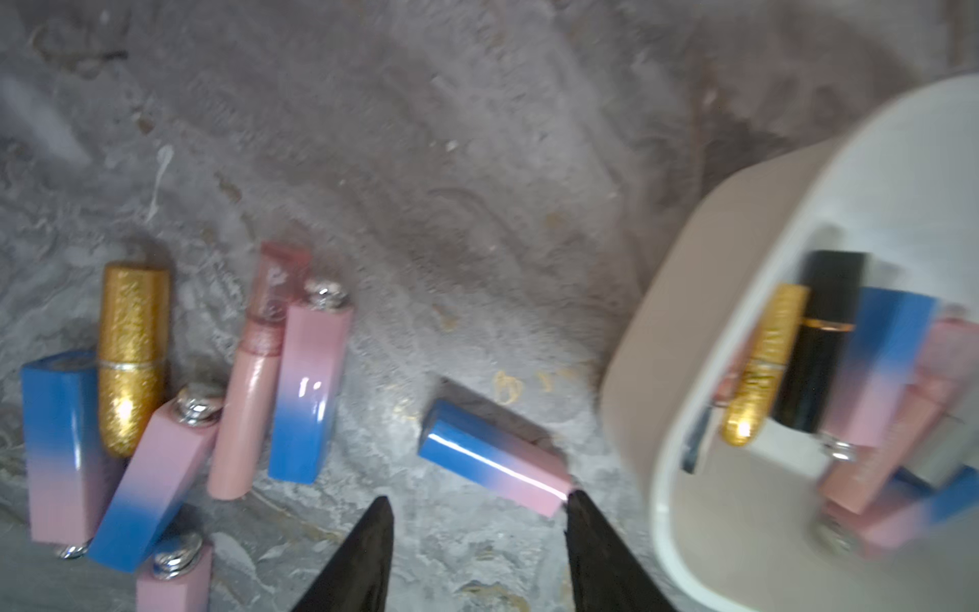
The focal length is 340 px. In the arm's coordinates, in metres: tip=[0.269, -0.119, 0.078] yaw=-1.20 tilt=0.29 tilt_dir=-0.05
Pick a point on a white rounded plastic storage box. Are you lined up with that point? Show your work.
White rounded plastic storage box: pixel (878, 192)
Going straight down, the gripper lands at: (463, 398)
Offset right in the image ≈ 0.170 m
Offset up in the image ≈ 0.085 m
Image right, in the arm's axes = (cos(yaw), sin(yaw)) = (cos(-1.20), sin(-1.20)) = (0.362, -0.932)
Image up, in the arm's axes = (-sin(yaw), cos(yaw)) = (0.932, 0.362)
Move = offset right × image right + offset up × image up = 0.170 × (0.362, -0.932) + 0.085 × (0.932, 0.362) = (0.141, -0.128) m
Goal = tip + move = (0.269, -0.119) + (0.141, -0.128) = (0.410, -0.247) m
Distance to move = √(0.141² + (-0.128)²) = 0.190 m
Lined up (within 0.02 m)? 0.190 ≥ 0.02, so no
